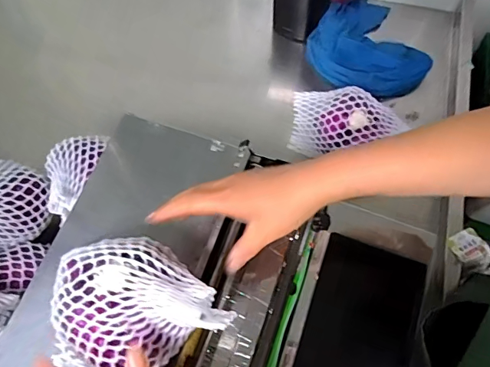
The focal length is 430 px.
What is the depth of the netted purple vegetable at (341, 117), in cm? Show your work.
Edge pixels: (289, 139), (409, 127)
True size ≈ 19.0 cm
Apparent size = √((409 − 289)² + (139 − 127)²) = 121 px
Distance from the camera = focal length × true size / apparent size = 430 × 19.0 / 121 = 67.5 cm
